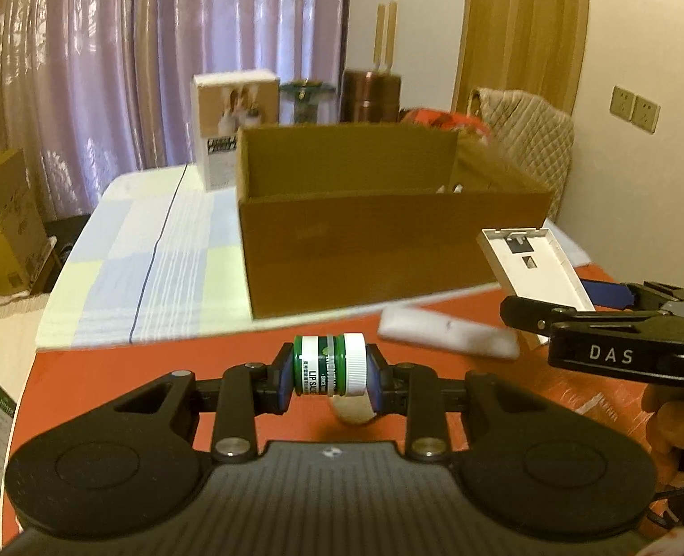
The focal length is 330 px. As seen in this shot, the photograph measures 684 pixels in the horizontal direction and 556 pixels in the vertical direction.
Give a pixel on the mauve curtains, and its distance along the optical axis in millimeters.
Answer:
[116,74], 943 millimeters

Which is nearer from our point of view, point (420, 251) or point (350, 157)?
point (420, 251)

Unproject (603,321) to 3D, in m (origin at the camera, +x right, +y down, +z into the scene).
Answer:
(0.125, 0.022, 0.122)

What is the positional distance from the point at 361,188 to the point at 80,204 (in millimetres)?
1500

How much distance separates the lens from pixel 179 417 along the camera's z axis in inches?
2.84

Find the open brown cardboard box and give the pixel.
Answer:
(363, 236)

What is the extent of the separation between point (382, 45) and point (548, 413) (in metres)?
1.140

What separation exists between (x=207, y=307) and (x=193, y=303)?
0.055ft

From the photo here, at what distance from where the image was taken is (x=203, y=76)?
43.8 centimetres

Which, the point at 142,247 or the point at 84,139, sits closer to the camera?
the point at 142,247

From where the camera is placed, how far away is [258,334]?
303mm

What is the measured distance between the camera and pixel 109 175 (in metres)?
1.201

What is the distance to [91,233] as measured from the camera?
0.396 metres

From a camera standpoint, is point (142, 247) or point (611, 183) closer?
point (142, 247)

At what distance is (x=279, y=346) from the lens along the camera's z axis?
0.294m

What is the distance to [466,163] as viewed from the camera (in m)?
0.463

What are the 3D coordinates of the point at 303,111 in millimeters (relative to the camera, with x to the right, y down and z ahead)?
(-63, -278, 511)

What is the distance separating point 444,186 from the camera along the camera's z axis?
523 millimetres

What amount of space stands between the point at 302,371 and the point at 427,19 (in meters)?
0.920
